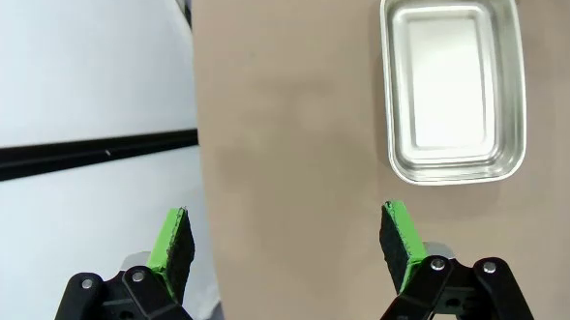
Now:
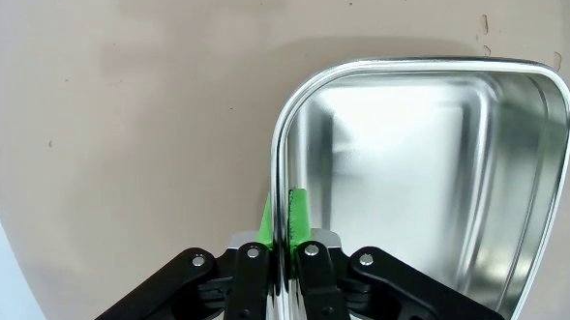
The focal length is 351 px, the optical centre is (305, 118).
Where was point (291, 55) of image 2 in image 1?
[376, 4]
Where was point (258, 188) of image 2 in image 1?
[364, 67]
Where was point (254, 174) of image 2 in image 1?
[361, 60]
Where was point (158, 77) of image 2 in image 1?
[316, 17]
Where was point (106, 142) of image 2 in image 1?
[286, 50]
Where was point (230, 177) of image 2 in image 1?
[350, 62]
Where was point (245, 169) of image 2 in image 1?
[357, 58]
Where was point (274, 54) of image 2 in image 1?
[368, 4]
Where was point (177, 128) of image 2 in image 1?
[324, 39]
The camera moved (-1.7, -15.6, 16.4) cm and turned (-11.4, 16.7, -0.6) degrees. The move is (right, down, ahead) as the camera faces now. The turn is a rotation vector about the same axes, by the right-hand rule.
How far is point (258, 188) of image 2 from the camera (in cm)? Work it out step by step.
Same point in image 1: (364, 67)
Lens distortion: small
Corrected for the turn = (364, 67) rotated by (11.4, -16.7, 0.6) degrees = (262, -7)
Disparity in y = -7 - 188 = -195 px
Pixels from centre = -7 - 118 = -125 px
Depth = (focal length × move down - pixels from centre × move ahead) / disparity = (351 × (-15.6) - (-125) × 16.4) / (-195) = (-5475.6 - (-2050)) / (-195) = -3425.6 / (-195) = 17.6 cm
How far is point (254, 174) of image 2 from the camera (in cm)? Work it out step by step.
Same point in image 1: (361, 60)
Lens distortion: small
Corrected for the turn = (361, 60) rotated by (11.4, -16.7, 0.6) degrees = (259, -15)
Disparity in y = -15 - 174 = -189 px
Pixels from centre = -15 - 118 = -133 px
Depth = (focal length × move down - pixels from centre × move ahead) / disparity = (351 × (-15.6) - (-133) × 16.4) / (-189) = (-5475.6 - (-2181.2)) / (-189) = -3294.4 / (-189) = 17.4 cm
